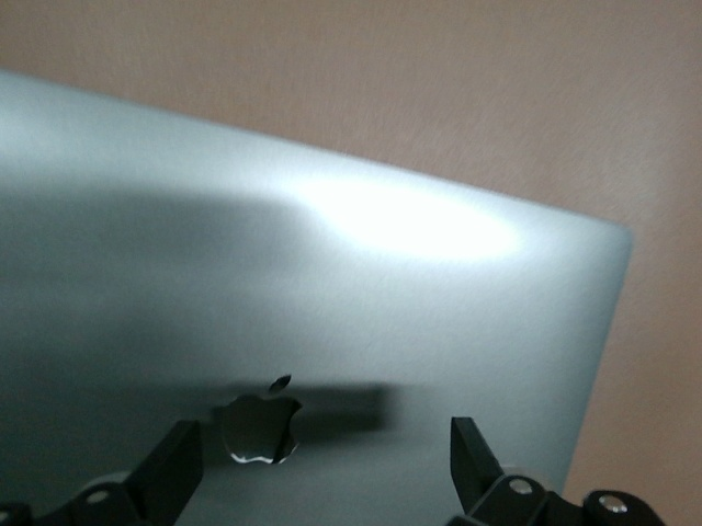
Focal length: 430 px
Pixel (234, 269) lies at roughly 0.157 meters from the camera.
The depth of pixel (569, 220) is 0.187 meters.
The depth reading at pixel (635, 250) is 0.205 meters.
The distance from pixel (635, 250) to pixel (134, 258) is 0.221 meters.
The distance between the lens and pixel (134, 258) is 0.149 meters.
